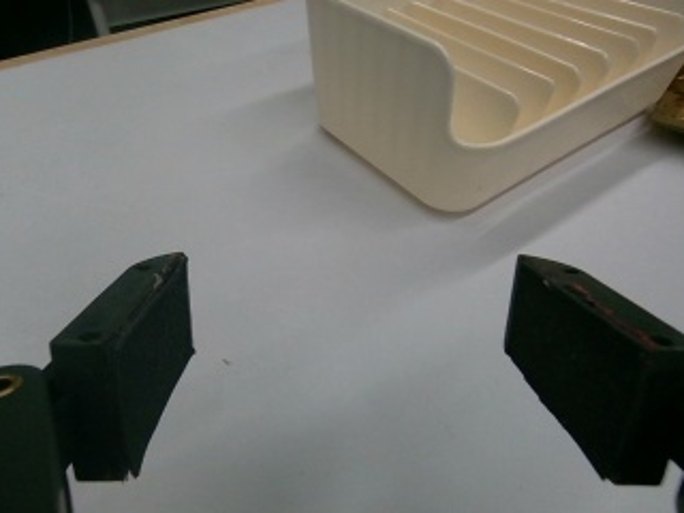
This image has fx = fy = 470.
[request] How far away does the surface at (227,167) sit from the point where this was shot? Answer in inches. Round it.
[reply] 11 in
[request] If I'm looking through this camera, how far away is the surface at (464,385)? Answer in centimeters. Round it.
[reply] 19 cm
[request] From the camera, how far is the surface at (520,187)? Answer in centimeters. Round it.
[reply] 28 cm
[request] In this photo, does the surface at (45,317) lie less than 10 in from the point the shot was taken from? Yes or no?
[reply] Yes
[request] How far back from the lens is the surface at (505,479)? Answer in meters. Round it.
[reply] 0.17 m
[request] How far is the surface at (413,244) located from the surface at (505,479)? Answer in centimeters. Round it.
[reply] 12 cm
